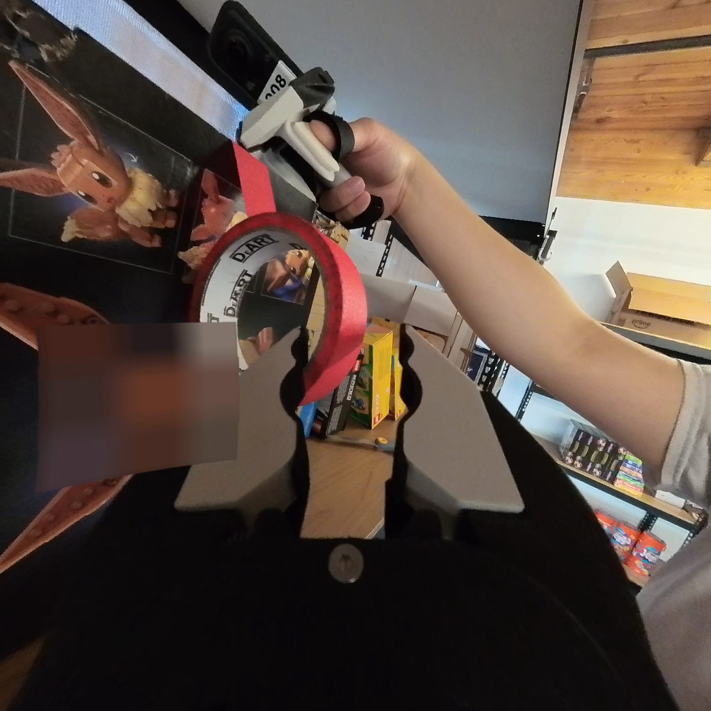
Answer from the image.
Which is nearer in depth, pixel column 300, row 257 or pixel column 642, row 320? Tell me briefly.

Pixel column 300, row 257 is nearer the lens.

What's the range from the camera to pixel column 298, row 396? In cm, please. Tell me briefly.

10.5 centimeters, roughly.

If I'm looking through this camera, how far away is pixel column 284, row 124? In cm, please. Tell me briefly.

It's roughly 19.2 centimeters from the lens.

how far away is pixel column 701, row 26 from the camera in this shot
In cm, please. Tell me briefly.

Around 170.3 centimeters.

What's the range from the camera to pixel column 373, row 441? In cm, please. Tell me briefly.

I'd estimate 52.1 centimeters.

